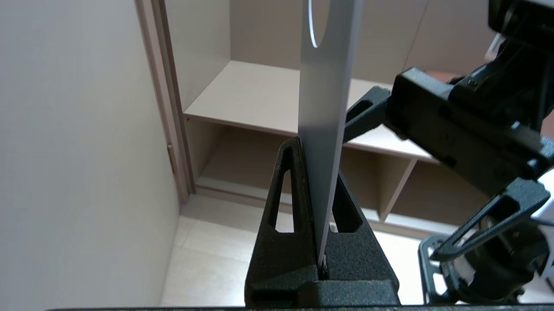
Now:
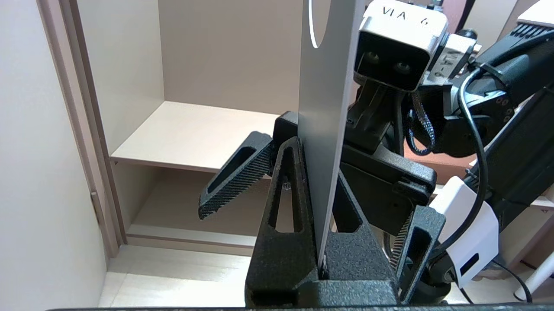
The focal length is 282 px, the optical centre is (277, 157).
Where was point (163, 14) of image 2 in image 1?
out of view
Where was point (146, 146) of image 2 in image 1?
[214, 104]
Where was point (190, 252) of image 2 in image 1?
[250, 206]
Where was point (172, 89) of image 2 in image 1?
[237, 48]
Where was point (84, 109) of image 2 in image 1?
[163, 67]
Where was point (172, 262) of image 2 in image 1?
[234, 213]
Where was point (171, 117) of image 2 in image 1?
[236, 76]
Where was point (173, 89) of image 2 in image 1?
[239, 48]
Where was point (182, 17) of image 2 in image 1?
out of view
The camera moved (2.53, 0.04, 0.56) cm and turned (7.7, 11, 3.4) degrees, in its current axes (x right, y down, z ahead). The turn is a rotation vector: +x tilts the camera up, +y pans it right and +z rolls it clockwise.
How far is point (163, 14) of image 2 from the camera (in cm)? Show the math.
Match in image 1: out of view, so can't triangulate
Estimated depth ≈ 108.3 cm
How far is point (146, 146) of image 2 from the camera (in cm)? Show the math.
Match in image 1: (214, 104)
Lens distortion: small
With the camera's turn undone = (214, 104) rotated by (-7.7, -11, -3.4) degrees = (153, 146)
Disparity in x = 153 - 146 = 7 px, too small to triangulate
Estimated depth ≈ 96.1 cm
